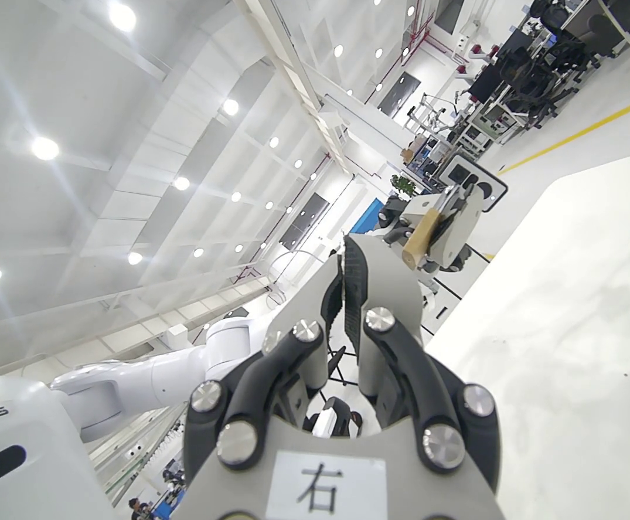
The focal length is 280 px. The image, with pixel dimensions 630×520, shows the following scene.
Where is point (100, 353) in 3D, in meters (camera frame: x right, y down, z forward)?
(-3.454, 1.508, 4.570)

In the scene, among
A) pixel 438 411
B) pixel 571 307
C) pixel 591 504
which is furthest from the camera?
pixel 571 307

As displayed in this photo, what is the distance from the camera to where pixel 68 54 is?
2225mm

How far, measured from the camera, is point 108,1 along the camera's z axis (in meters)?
2.143

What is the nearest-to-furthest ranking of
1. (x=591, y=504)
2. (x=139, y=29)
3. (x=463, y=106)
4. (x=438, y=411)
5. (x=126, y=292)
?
(x=438, y=411), (x=591, y=504), (x=139, y=29), (x=126, y=292), (x=463, y=106)

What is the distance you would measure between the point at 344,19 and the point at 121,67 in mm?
3503

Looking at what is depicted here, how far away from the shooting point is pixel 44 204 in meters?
2.902

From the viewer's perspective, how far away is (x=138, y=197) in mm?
3590

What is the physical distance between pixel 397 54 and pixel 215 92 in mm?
4689

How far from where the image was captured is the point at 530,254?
1.544 ft

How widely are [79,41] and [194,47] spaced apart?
1.068 meters

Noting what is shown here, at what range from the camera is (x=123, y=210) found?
11.632 ft

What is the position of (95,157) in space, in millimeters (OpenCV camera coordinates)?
(-2335, -1089, 2994)

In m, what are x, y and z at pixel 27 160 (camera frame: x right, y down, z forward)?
(-2.655, -0.917, 2.525)

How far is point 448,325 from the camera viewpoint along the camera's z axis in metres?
0.595

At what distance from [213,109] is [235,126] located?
0.672 metres

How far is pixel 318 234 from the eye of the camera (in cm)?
609.6

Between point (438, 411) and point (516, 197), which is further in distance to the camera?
point (516, 197)

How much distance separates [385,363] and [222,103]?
4.214 meters

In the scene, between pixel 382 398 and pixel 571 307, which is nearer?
pixel 382 398

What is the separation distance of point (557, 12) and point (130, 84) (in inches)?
191.65

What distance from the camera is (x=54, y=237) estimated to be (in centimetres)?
321.9
